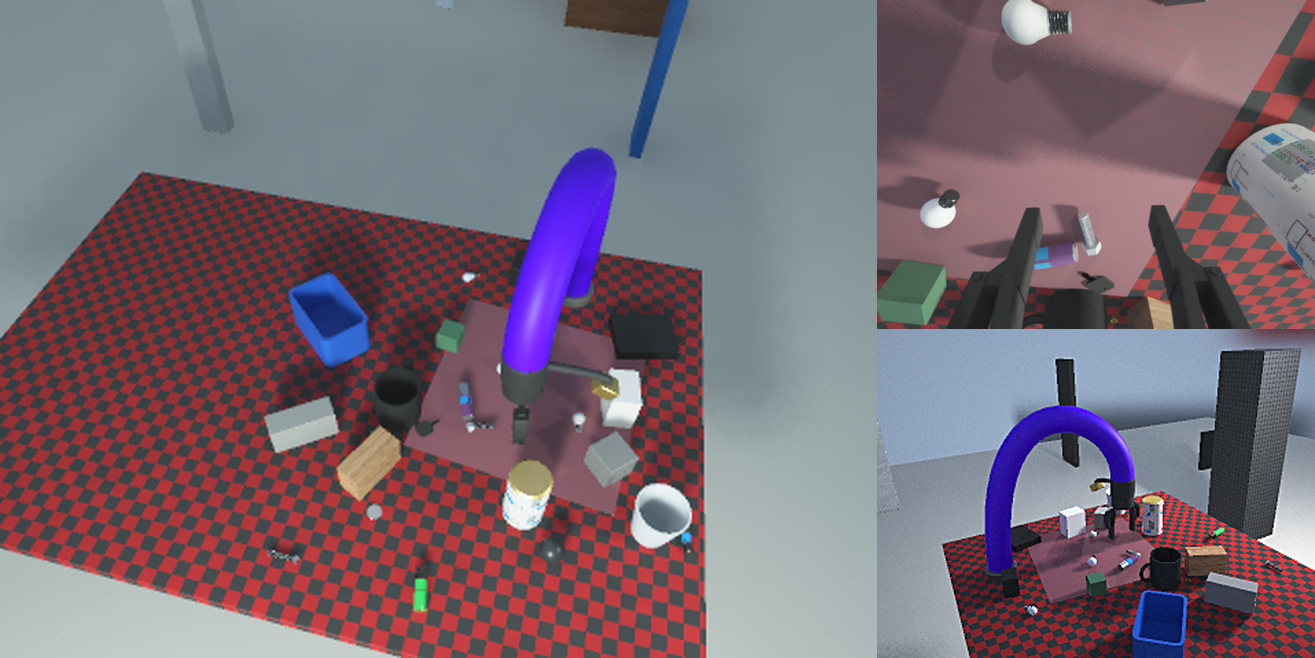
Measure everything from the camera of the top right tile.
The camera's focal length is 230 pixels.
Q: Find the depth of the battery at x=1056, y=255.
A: 22.4 cm
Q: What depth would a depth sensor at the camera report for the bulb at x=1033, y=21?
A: 11.8 cm
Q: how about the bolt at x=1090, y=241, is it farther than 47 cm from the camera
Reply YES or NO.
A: NO
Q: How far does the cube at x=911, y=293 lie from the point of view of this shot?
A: 22.6 cm
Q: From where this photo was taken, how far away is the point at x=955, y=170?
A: 18.9 cm
